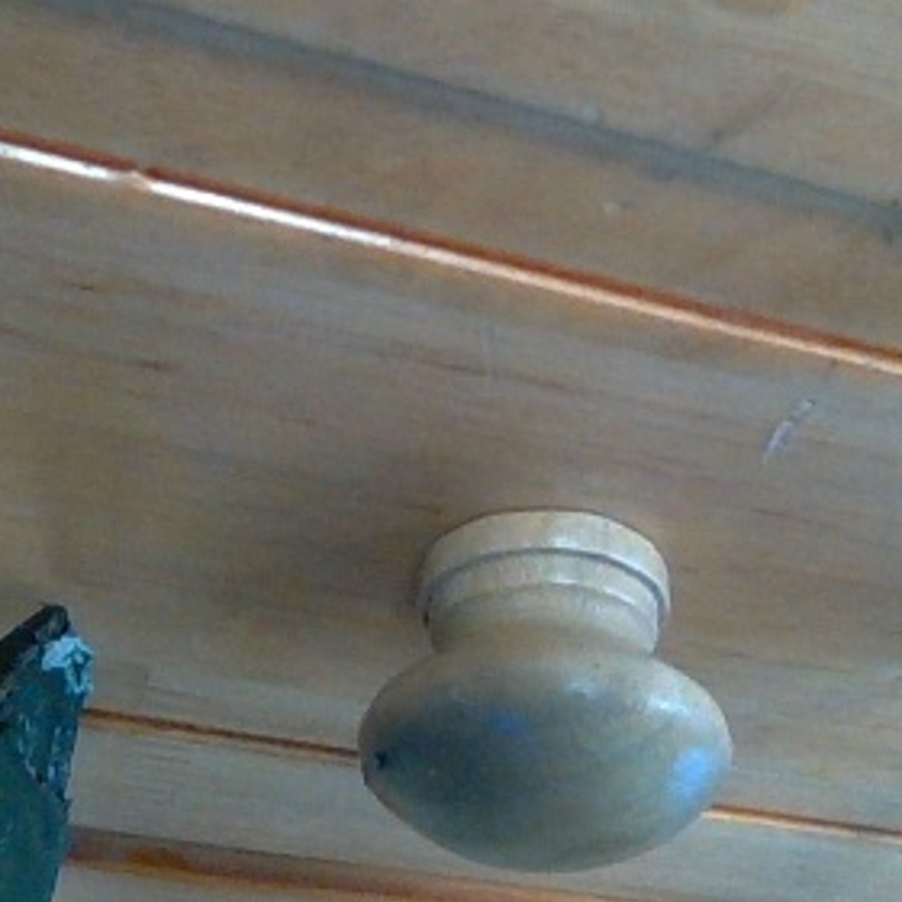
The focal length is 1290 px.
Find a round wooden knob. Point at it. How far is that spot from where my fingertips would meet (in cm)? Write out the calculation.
Where the fingertips would meet: pixel (582, 639), depth ≈ 10.0 cm
Round wooden knob: pixel (546, 719), depth ≈ 8.0 cm
Ahead = object depth − fingertip depth = 8.0 − 10.0 = -2.0 cm
Right of the fingertips ≈ -0.4 cm
Down from the fingertips ≈ 0.1 cm
Distance = √(ahead² + right² + down²) = √((-2.0)² + (-0.4)² + 0.1²) = 2.0 cm
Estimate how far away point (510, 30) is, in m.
0.061
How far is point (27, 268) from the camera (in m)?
0.074
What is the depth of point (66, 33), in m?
0.062
